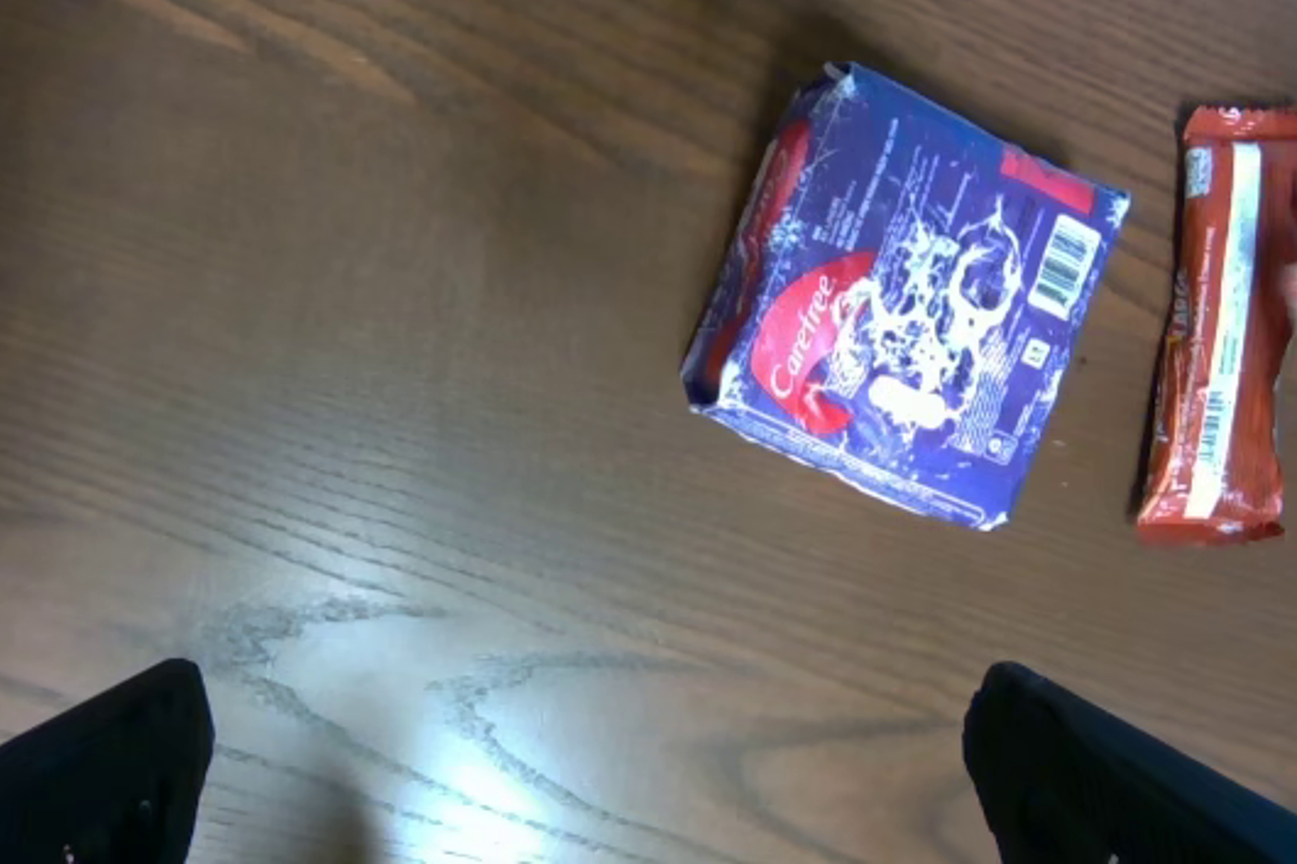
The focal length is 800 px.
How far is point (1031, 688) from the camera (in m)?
0.08
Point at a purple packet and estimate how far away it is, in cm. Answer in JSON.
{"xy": [882, 346], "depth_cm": 25.7}
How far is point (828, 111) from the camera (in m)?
0.25
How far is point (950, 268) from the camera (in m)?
0.26
